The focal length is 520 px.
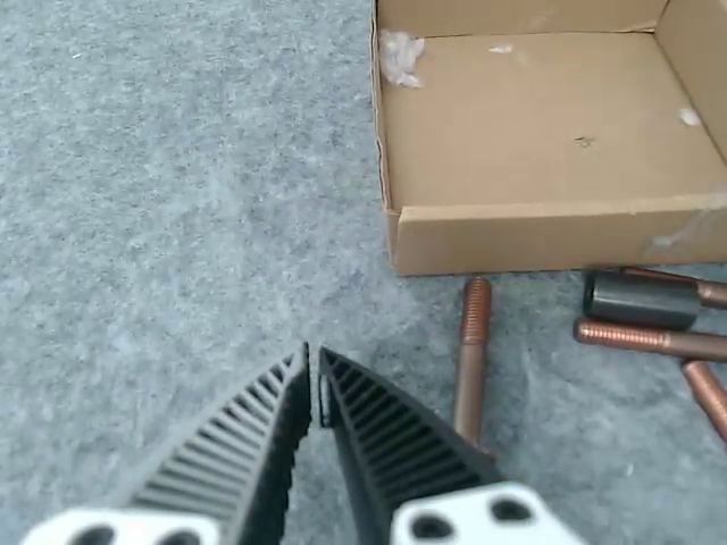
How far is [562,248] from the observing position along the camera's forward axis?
18.2 centimetres

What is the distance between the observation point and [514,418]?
175 millimetres

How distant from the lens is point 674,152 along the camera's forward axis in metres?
0.23

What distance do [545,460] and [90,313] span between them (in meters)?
0.17

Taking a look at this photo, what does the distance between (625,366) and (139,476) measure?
0.536 ft

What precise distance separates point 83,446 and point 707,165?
27.8 cm

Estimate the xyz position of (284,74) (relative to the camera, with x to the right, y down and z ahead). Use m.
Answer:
(-0.035, -0.098, 0.258)

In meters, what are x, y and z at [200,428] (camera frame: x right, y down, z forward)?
(-0.028, 0.029, 0.095)

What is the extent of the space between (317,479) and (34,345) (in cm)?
11.7

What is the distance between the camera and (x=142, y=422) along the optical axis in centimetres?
17.7

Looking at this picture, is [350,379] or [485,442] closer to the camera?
[350,379]

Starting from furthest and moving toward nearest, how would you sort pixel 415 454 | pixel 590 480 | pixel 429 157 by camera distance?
pixel 429 157 → pixel 590 480 → pixel 415 454

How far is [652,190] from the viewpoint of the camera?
22.4cm

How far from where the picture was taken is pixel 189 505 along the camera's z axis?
0.08 m

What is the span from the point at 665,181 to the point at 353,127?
13.9 cm

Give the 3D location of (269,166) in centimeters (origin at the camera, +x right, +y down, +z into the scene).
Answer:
(-3.8, -4.6, 22.7)

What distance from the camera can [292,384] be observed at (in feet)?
0.36

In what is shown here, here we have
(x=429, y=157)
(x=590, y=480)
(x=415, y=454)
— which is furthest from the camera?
(x=429, y=157)

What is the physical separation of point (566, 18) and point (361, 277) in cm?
18.2

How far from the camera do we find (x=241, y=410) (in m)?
0.10

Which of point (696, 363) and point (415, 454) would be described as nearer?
point (415, 454)

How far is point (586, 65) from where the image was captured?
0.861ft

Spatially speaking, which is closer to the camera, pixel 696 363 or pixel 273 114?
pixel 696 363
